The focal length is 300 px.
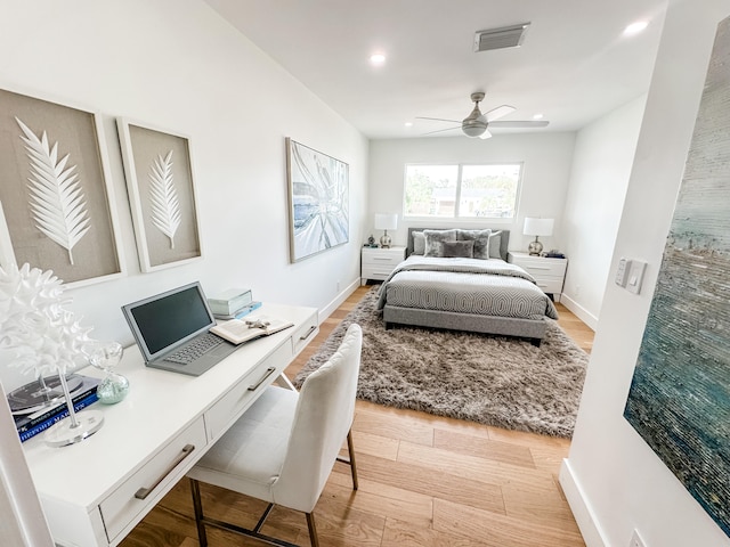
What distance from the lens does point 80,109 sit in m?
1.08

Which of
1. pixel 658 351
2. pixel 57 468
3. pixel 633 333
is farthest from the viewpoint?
pixel 633 333

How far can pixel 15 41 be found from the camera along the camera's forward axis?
3.04 ft

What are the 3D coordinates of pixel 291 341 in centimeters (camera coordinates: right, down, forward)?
(-35, 33, 146)

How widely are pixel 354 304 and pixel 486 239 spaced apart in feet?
7.02

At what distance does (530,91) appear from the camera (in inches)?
110

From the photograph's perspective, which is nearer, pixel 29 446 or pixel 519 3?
pixel 29 446

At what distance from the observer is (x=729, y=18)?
74 cm

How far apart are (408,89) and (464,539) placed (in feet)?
10.5

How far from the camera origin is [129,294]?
129 centimetres

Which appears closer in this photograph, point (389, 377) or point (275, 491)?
point (275, 491)

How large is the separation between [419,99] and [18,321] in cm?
327

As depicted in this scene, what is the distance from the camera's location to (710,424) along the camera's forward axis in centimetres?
73

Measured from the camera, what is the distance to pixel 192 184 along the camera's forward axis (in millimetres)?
1557

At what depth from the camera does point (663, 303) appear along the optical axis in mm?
899

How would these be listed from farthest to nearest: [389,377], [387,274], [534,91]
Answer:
[387,274] → [534,91] → [389,377]

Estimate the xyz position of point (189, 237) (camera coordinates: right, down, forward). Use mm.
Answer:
(-912, -187, 1571)

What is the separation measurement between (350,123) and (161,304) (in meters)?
3.47

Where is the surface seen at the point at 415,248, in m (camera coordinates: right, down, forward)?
(0.81, -0.39, 4.81)

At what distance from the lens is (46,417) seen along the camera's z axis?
83 centimetres

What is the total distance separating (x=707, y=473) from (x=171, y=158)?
215cm

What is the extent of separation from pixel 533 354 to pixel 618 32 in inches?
93.7

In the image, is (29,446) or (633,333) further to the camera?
(633,333)
